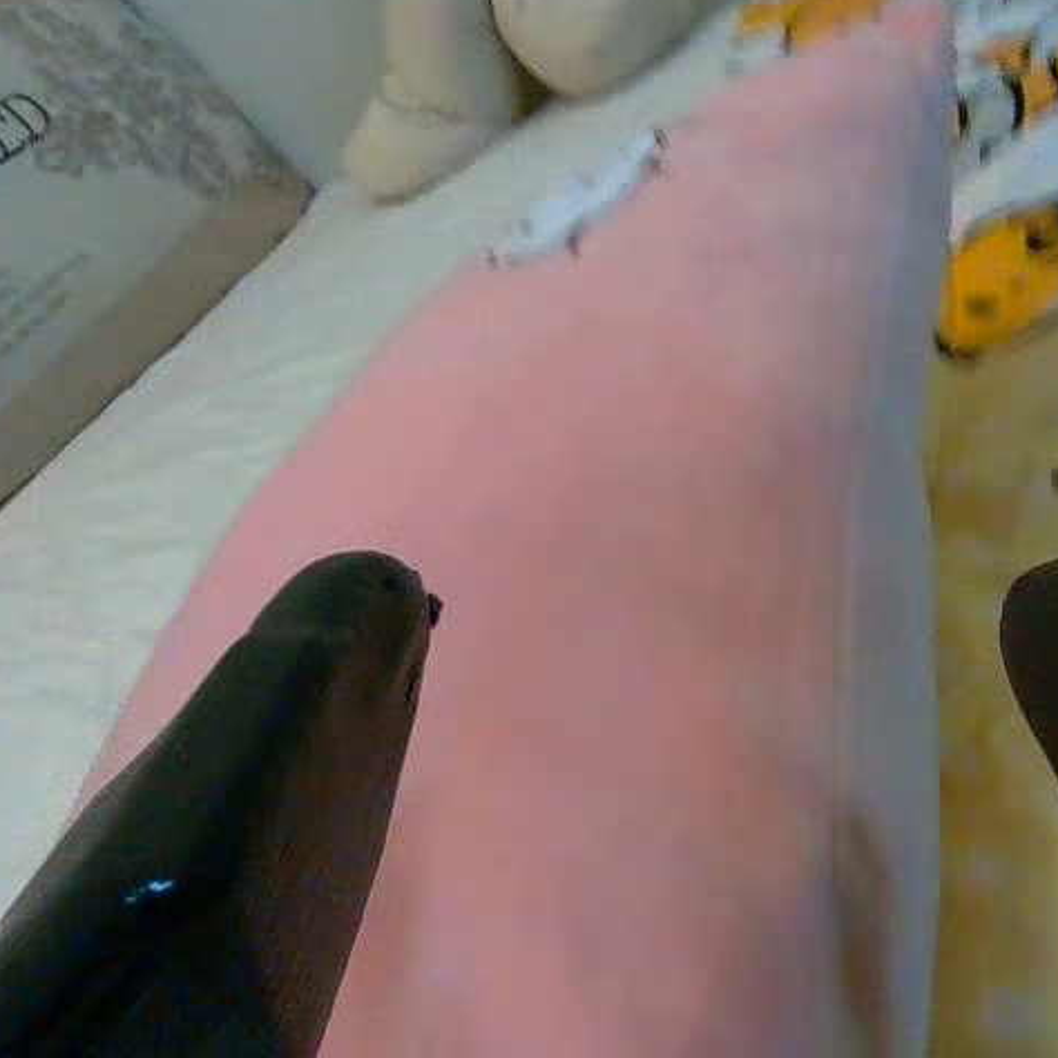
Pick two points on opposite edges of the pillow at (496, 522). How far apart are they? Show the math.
Actual size ≈ 17.2 cm
Edge pixels: (239, 518), (927, 529)
Size in the image = √((927 - 239)² + (529 - 518)²) = 688 px
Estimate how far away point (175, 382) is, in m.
1.003
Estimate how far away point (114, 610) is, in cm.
64.2
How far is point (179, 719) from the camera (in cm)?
6.9
